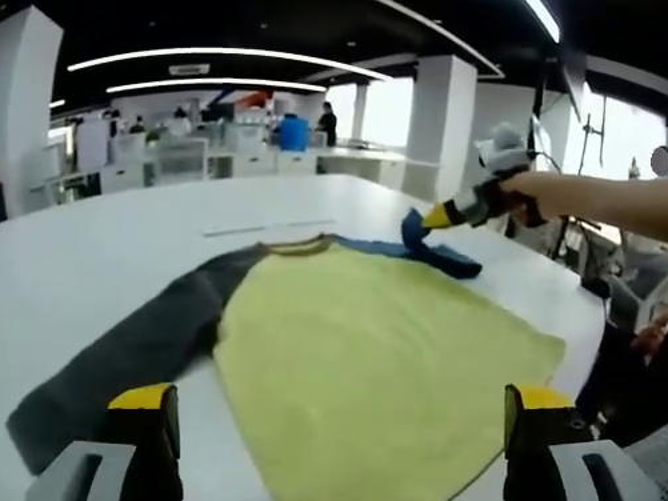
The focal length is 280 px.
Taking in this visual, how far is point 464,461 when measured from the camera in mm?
148

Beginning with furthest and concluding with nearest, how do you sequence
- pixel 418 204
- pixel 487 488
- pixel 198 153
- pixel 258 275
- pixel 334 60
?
pixel 334 60, pixel 198 153, pixel 418 204, pixel 258 275, pixel 487 488

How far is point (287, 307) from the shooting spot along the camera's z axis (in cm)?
31.3

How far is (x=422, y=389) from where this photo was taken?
0.219m

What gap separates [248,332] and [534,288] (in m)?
0.480

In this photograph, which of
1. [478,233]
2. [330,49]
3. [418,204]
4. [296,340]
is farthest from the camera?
[330,49]

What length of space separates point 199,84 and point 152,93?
3.945 ft

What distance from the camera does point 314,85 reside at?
20.745ft

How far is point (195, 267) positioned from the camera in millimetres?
384

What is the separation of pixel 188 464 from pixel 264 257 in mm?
318

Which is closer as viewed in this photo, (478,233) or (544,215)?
(544,215)

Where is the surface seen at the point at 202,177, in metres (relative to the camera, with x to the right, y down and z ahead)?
(-1.068, -0.601, 2.072)

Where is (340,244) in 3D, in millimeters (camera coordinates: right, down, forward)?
(12, -11, 498)

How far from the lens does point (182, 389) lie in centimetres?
19.0

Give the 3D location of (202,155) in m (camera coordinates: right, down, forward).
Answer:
(-1.050, -0.772, 1.999)

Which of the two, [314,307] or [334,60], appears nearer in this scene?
[314,307]

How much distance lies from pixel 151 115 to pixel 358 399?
7.510 m

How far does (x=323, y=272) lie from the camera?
395mm

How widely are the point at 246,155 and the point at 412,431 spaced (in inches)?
95.70

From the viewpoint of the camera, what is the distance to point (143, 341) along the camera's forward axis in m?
0.226

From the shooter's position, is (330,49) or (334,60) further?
(334,60)

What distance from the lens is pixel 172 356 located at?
0.217m

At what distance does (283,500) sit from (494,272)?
1.615 feet
